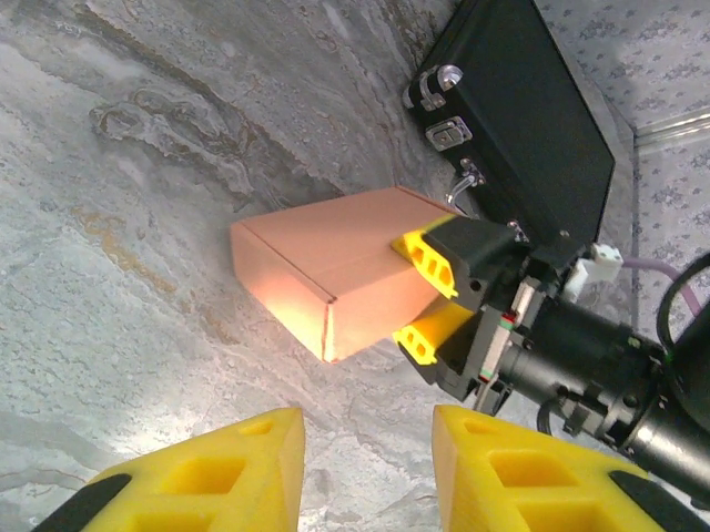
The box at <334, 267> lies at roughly 24 centimeters from the camera.
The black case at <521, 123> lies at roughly 43 centimeters from the camera.
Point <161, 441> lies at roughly 26 centimeters from the camera.
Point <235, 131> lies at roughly 30 centimeters from the camera.
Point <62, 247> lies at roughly 23 centimeters from the camera.
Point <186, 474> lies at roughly 7 centimeters from the camera.
